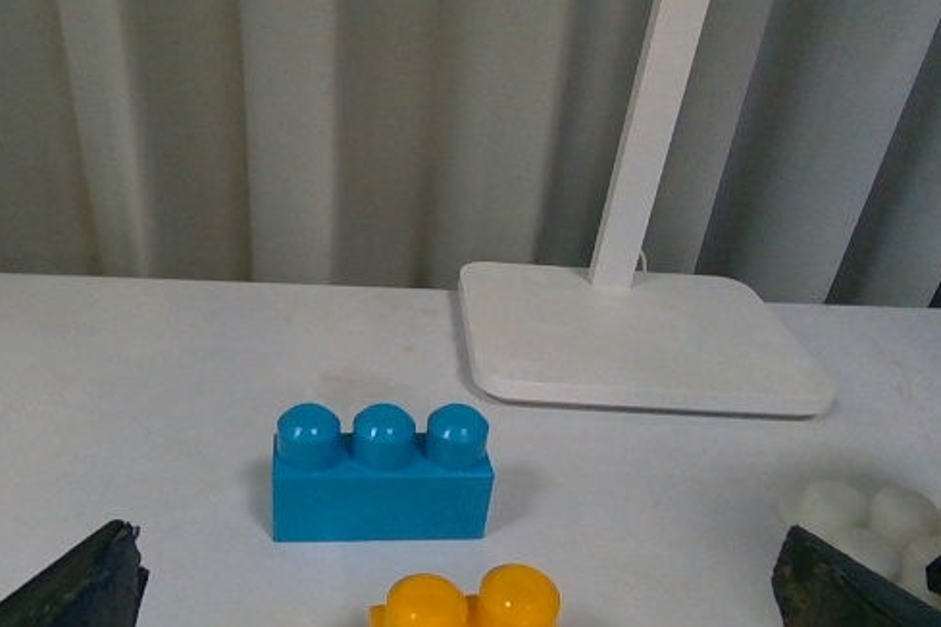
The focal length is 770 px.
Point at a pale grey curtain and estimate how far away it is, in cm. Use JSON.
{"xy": [247, 99], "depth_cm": 57.0}
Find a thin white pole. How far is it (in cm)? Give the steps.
Location: (653, 99)
Edges: (628, 104), (677, 116)
Apparent span = √((677 - 628)² + (116 - 104)²) = 50 px
Actual span ≈ 3.1 cm
Distance from the camera = focal length × actual span / apparent span = 770 × 3.1 / 50 = 47.7 cm
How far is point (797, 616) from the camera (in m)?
0.095
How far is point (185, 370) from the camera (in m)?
0.471
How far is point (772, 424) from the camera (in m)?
0.452
